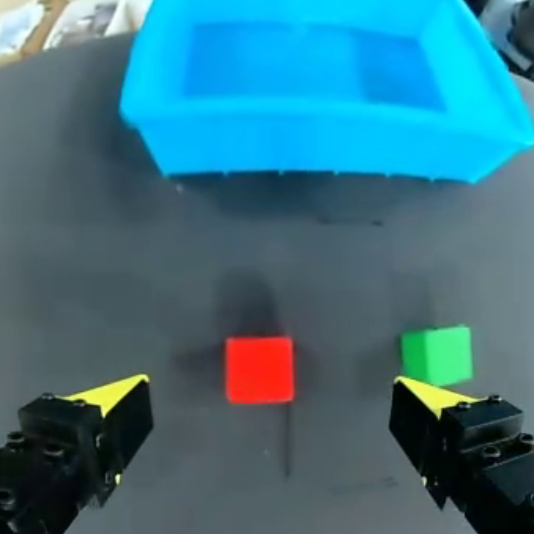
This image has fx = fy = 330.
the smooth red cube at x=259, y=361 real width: 0.03 meters
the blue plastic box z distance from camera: 0.22 meters
